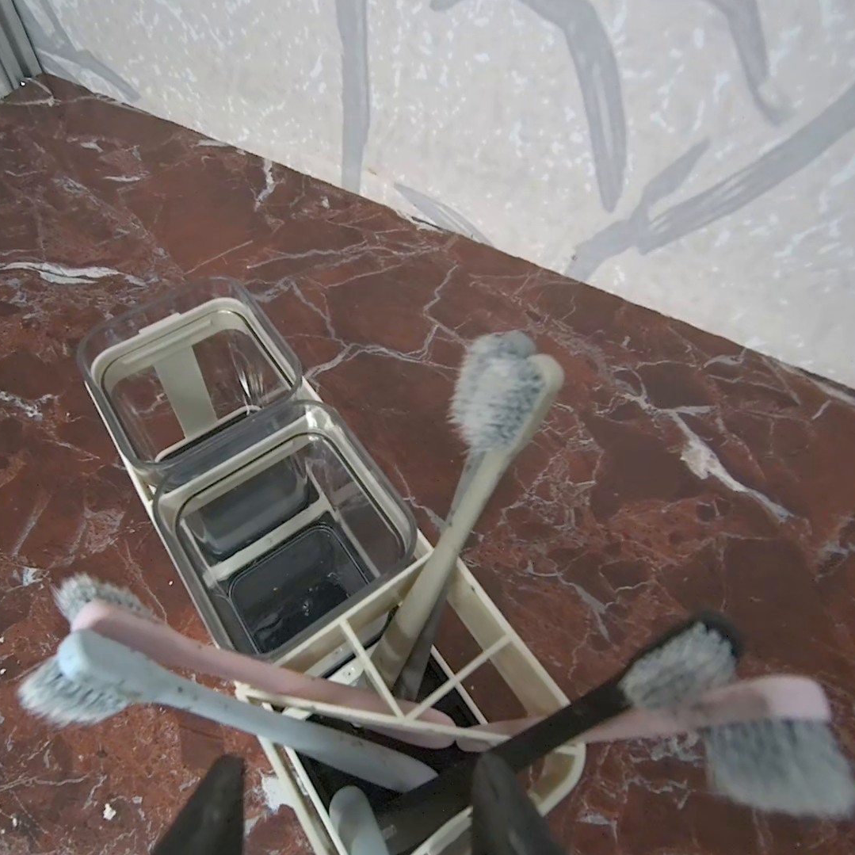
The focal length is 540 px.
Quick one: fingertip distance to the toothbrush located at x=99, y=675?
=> Around 56 millimetres
